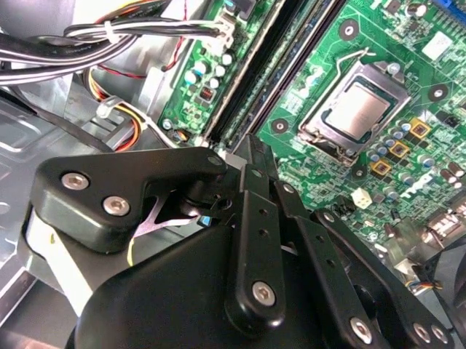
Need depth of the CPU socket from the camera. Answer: roughly 20.1 cm
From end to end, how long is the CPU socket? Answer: roughly 6.6 cm
